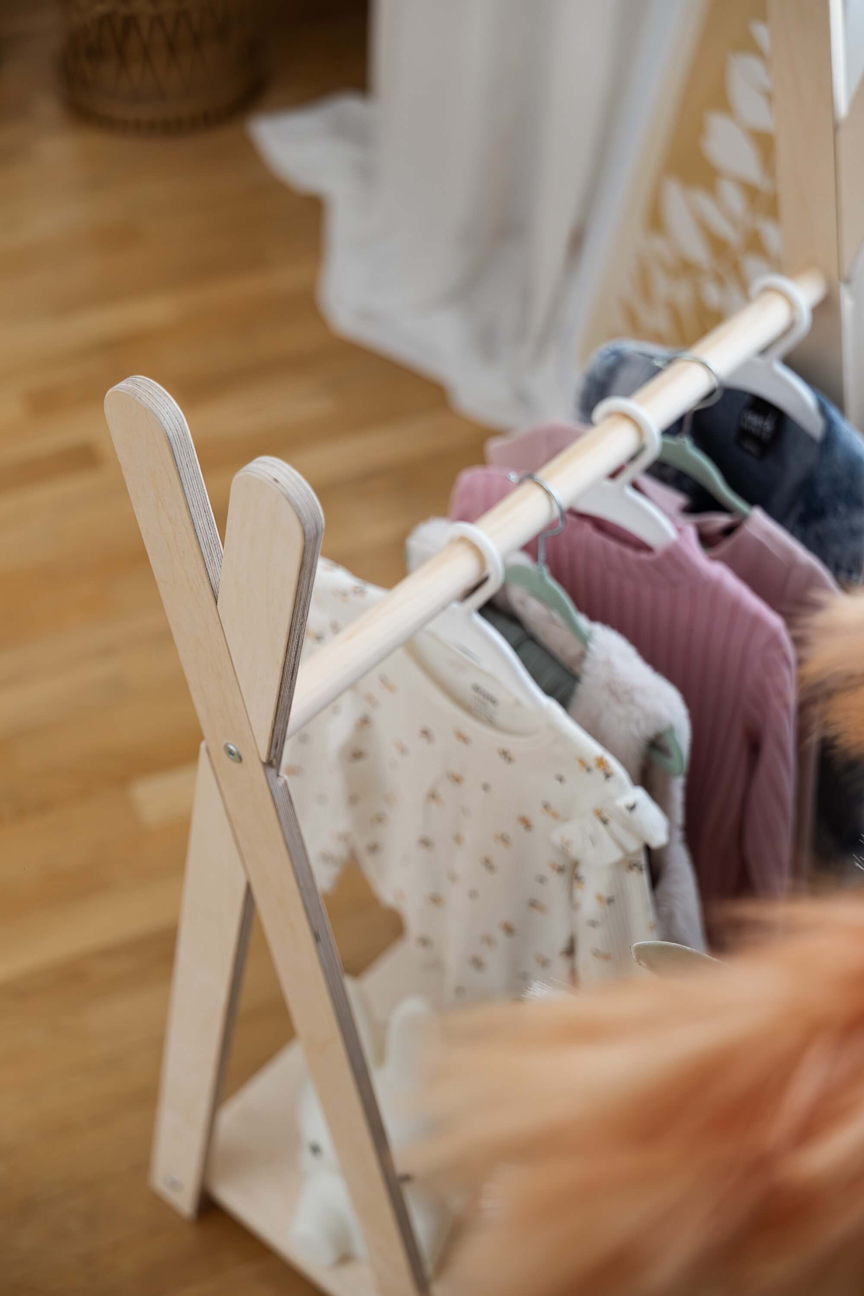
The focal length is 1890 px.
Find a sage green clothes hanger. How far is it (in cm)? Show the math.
Pixel: (580, 630)
Edge pixels: (510, 563), (681, 773)
Apparent size = √((681 - 510)² + (773 - 563)²) = 271 px
Physical size ≈ 19.1 cm
Depth = focal length × physical size / apparent size = 1890 × 19.1 / 271 = 133.2 cm
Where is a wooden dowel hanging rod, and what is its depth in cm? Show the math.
Pixel: (536, 503)
Edge pixels: (288, 729), (820, 274)
Apparent size = √((820 - 288)² + (729 - 274)²) = 700 px
Physical size ≈ 46.9 cm
Depth = focal length × physical size / apparent size = 1890 × 46.9 / 700 = 126.6 cm
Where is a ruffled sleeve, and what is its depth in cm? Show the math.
Pixel: (613, 881)
Edge pixels: (602, 980), (623, 793)
Apparent size = √((623 - 602)² + (980 - 793)²) = 188 px
Physical size ≈ 13.1 cm
Depth = focal length × physical size / apparent size = 1890 × 13.1 / 188 = 131.7 cm
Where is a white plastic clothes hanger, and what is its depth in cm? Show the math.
Pixel: (773, 368)
Edge pixels: (772, 275), (814, 439)
Apparent size = √((814 - 772)² + (439 - 275)²) = 169 px
Physical size ≈ 13.0 cm
Depth = focal length × physical size / apparent size = 1890 × 13.0 / 169 = 145.4 cm
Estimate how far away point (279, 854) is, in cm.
121.6
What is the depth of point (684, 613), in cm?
137.0
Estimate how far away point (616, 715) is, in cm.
132.0
